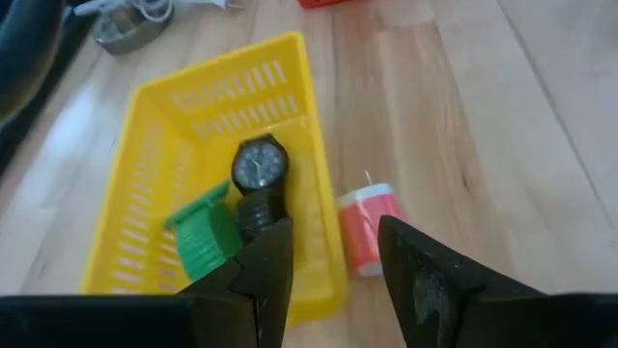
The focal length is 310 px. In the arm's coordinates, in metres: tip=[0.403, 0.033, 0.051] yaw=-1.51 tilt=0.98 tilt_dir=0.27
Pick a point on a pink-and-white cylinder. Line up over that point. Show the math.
Pink-and-white cylinder: pixel (367, 229)
Going straight down, the gripper lands at: (340, 233)
Offset right in the image: about 0.006 m
Offset up in the image: about 0.014 m
Image right, in the arm's axes = (cos(yaw), sin(yaw)) = (cos(-1.51), sin(-1.51)) = (0.061, -0.998)
Image up, in the arm's axes = (-sin(yaw), cos(yaw)) = (0.998, 0.061)
Move = offset right * image right + offset up * image up = 0.006 * (0.061, -0.998) + 0.014 * (0.998, 0.061) = (0.014, -0.005) m
Target = tip + move = (0.403, 0.033) + (0.014, -0.005) = (0.417, 0.028) m
Distance to move = sqrt(0.014^2 + (-0.005)^2) = 0.015 m
Lined up before the move (within 0.02 m)? 0.015 < 0.02, so yes
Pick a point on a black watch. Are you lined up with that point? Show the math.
Black watch: pixel (258, 166)
Going straight down, the gripper lands at: (340, 233)
Offset right in the image: about -0.055 m
Offset up in the image: about 0.064 m
Image right, in the arm's axes = (cos(yaw), sin(yaw)) = (cos(-1.51), sin(-1.51)) = (0.061, -0.998)
Image up, in the arm's axes = (-sin(yaw), cos(yaw)) = (0.998, 0.061)
Move = offset right * image right + offset up * image up = -0.055 * (0.061, -0.998) + 0.064 * (0.998, 0.061) = (0.061, 0.059) m
Target = tip + move = (0.403, 0.033) + (0.061, 0.059) = (0.464, 0.092) m
Distance to move = sqrt(0.061^2 + 0.059^2) = 0.085 m
Lined up (within 0.02 m)? 0.085 >= 0.02, so no
